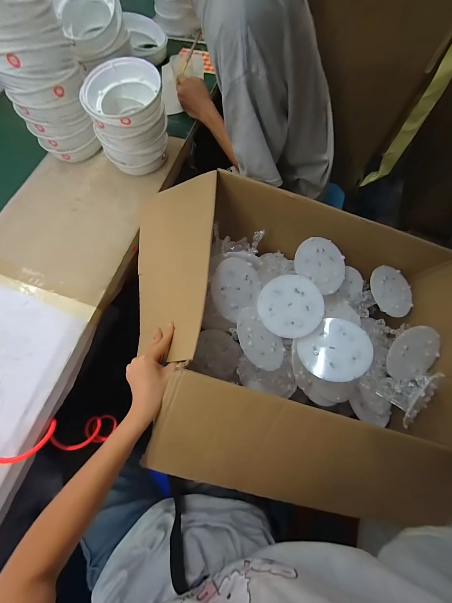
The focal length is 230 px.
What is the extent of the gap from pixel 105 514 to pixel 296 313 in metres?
0.582

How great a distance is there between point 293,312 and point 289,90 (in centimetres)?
41.1

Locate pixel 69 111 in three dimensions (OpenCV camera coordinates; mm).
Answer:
(-346, -422, 517)

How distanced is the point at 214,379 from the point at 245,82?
1.508 ft

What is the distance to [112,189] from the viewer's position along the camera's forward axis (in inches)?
22.89

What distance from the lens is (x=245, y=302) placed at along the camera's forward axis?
0.482 m

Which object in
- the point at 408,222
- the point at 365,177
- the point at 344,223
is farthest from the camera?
the point at 408,222

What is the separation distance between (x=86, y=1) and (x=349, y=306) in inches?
37.45

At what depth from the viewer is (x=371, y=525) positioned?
0.538 meters

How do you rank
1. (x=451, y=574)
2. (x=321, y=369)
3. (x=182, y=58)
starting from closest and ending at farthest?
1. (x=451, y=574)
2. (x=321, y=369)
3. (x=182, y=58)

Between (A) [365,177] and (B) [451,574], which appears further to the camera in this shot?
(A) [365,177]

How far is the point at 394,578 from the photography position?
0.239 metres

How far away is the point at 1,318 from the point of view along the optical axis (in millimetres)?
484

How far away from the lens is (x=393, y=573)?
24.6cm

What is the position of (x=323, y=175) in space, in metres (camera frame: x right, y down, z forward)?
(0.261, -0.339, 0.627)

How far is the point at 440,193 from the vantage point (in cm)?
113.6

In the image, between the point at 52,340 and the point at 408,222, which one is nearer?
the point at 52,340

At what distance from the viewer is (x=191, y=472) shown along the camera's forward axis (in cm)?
38.3

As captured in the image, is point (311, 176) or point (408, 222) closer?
point (311, 176)

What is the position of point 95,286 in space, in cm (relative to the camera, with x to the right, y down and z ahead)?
(-27.8, -3.2, 49.6)

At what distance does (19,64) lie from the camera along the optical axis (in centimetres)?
42.8

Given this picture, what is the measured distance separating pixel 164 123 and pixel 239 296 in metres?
0.433

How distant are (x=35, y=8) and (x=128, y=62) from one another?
155 millimetres
